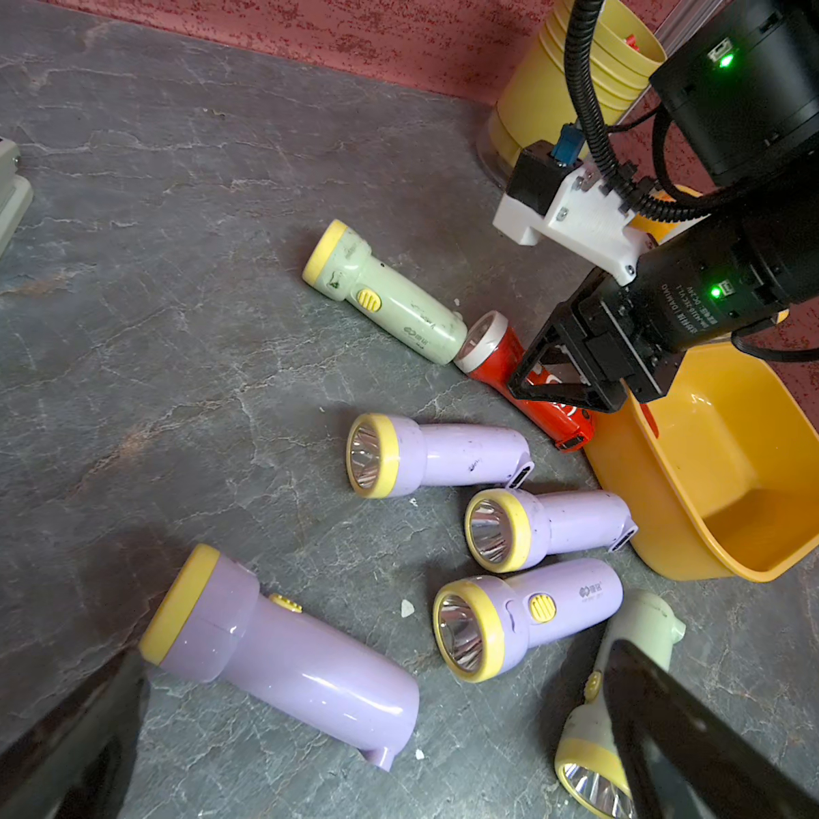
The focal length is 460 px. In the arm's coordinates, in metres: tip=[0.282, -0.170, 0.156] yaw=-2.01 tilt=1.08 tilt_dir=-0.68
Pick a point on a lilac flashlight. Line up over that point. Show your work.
Lilac flashlight: pixel (237, 635)
Going straight down, the gripper lands at: (258, 689)
Gap right in the image ≈ -0.013 m
Gap up in the image ≈ 0.017 m
Image right, in the arm's axes = (cos(yaw), sin(yaw)) = (cos(-2.01), sin(-2.01)) = (-0.425, -0.905)
Image up, in the arm's axes = (-sin(yaw), cos(yaw)) = (0.905, -0.425)
Move = gap right × image right + gap up × image up = -0.013 × (-0.425, -0.905) + 0.017 × (0.905, -0.425) = (0.021, 0.005) m
Goal = tip + move = (0.282, -0.170) + (0.021, 0.005) = (0.303, -0.165) m
Length of the move = √(0.021² + 0.005²) = 0.022 m
Already lined up (within 0.02 m)? 0.022 ≥ 0.02, so no
